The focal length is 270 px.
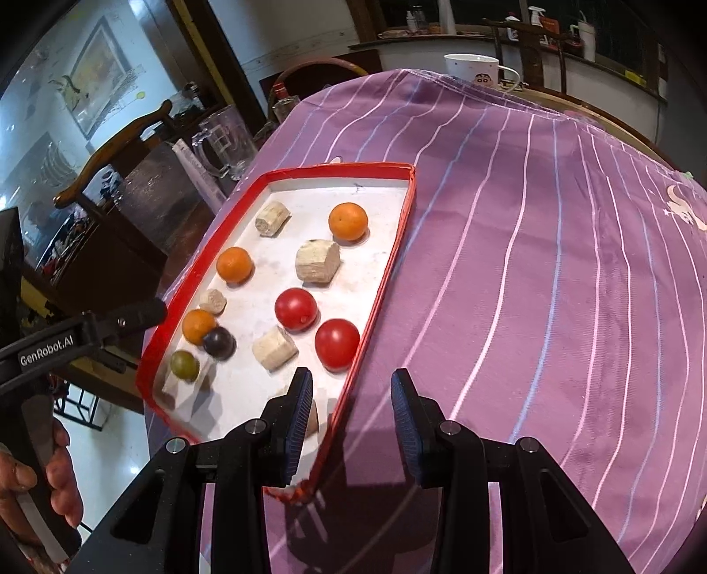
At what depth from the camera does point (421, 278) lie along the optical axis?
0.200m

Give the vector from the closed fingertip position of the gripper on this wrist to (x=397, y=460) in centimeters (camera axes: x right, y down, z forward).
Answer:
(2.8, 5.6, 1.0)

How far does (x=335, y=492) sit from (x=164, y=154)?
0.814 meters

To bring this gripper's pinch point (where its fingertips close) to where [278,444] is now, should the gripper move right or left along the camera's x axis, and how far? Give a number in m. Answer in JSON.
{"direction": "left", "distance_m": 0.022}

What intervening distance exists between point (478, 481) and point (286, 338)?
0.159 m

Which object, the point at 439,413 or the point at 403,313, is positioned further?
the point at 403,313

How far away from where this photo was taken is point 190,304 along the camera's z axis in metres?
0.251

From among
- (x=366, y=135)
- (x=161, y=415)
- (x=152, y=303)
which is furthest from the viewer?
(x=366, y=135)

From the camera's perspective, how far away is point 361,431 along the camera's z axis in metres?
0.155

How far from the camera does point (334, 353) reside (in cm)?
16.8

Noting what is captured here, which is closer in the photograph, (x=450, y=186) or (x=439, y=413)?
(x=439, y=413)

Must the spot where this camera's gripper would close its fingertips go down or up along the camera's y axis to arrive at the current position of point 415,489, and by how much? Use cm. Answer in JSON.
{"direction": "down", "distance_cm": 7.1}

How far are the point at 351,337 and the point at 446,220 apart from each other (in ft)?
0.458

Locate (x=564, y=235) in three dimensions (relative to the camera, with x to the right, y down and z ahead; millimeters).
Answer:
(195, -62, 183)

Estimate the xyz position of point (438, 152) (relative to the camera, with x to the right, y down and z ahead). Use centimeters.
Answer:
(10.9, -18.4, 28.1)

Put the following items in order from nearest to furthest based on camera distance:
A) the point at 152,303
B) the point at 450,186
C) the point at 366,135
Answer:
the point at 152,303, the point at 450,186, the point at 366,135

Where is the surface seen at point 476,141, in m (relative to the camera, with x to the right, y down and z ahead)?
(0.170, -0.217, 0.287)

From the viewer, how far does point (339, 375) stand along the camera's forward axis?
0.178 meters

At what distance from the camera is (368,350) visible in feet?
0.595

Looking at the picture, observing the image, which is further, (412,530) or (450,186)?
(450,186)

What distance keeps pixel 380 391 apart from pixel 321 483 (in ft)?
0.235

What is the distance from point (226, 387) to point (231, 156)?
0.464 meters

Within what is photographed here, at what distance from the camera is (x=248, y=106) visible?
1396 mm

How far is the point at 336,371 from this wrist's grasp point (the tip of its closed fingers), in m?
0.048

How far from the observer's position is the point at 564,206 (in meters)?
0.198

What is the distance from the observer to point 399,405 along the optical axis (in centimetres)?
9.7

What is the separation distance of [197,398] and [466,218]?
28.4cm
